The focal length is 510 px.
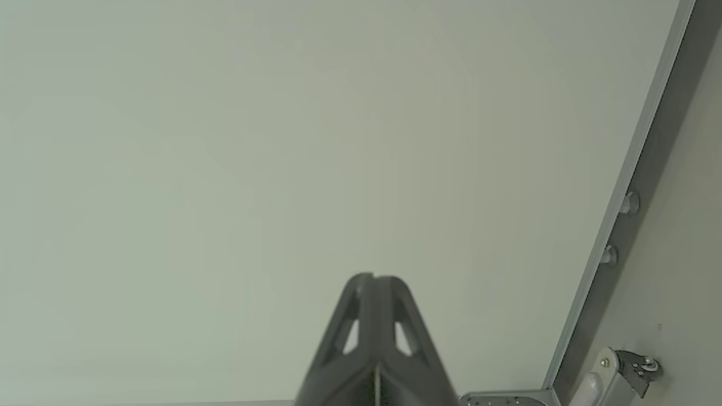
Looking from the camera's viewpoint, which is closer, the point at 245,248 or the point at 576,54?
the point at 576,54

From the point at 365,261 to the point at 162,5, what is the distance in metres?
0.404

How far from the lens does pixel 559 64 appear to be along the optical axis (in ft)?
1.957

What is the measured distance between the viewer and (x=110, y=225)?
0.660 m

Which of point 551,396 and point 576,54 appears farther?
point 551,396

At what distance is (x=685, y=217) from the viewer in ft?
2.095

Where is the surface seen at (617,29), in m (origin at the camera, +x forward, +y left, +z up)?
(0.580, -0.291, 0.197)

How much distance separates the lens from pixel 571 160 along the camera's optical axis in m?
0.657

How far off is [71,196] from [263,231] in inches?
9.77

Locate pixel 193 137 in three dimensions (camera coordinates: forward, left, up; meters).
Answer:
(0.616, 0.204, 0.079)

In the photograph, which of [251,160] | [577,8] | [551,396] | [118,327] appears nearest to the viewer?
[577,8]

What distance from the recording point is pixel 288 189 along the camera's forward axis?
658 mm

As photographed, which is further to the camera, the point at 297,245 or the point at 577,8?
the point at 297,245

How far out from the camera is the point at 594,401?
705mm

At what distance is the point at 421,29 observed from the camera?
57.3 cm

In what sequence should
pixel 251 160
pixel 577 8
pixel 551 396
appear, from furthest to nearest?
pixel 551 396
pixel 251 160
pixel 577 8

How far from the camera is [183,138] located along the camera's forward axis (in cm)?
61.6

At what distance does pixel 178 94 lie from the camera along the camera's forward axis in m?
0.591

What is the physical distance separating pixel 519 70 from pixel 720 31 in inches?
9.43

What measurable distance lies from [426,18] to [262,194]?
292 mm

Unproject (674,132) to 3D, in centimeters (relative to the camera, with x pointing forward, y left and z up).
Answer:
(66.6, -41.7, 9.3)

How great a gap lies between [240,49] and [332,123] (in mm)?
134

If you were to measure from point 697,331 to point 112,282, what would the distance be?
785 millimetres
